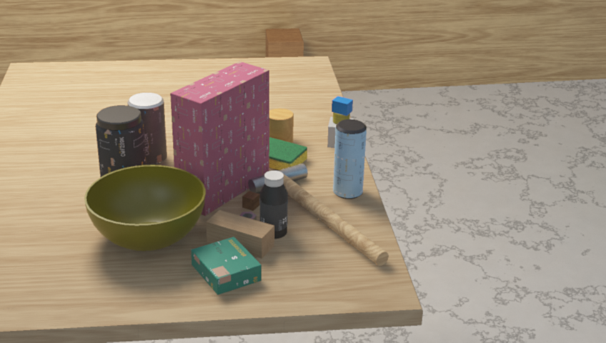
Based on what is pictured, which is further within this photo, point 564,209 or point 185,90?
point 564,209

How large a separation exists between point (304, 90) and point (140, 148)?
534mm

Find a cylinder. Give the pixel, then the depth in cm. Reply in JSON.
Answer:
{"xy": [281, 124], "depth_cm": 172.2}

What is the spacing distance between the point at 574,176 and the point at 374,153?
2.673 ft

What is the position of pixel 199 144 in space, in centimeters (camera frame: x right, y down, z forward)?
(-16.9, -4.3, 145.8)

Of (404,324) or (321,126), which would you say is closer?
(404,324)

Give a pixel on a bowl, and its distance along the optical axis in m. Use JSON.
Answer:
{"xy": [145, 205], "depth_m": 1.508}

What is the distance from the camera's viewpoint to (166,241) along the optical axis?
1.379 m

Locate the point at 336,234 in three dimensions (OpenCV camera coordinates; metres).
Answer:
(0.056, 0.104, 1.477)

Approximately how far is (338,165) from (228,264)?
0.310 m

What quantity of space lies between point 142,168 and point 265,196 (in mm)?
225

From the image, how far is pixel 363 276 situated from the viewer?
1.376m

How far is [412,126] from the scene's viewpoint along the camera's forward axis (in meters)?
4.028

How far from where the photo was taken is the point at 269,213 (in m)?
1.438

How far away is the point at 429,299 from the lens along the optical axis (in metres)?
2.898

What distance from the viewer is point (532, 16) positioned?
4.328 meters

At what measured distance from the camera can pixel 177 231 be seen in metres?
1.375

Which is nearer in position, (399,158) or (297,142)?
(297,142)

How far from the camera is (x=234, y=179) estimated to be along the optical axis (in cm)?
155.6
